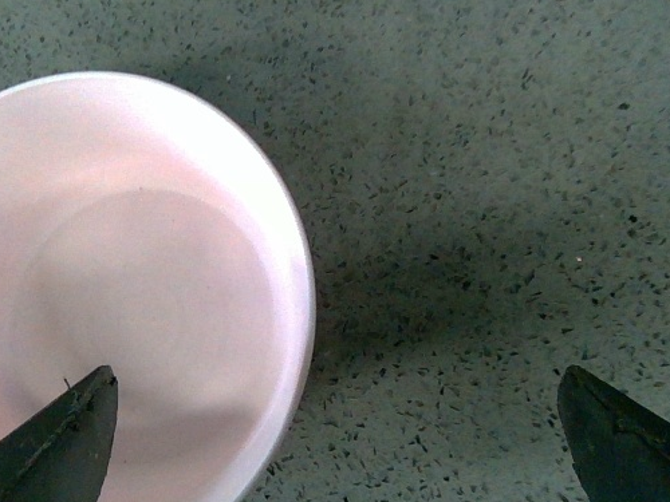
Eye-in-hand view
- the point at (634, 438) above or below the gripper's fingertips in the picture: below
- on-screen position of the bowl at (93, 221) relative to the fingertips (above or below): above
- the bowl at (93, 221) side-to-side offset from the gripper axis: 7.2 cm left
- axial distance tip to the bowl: 7.7 cm
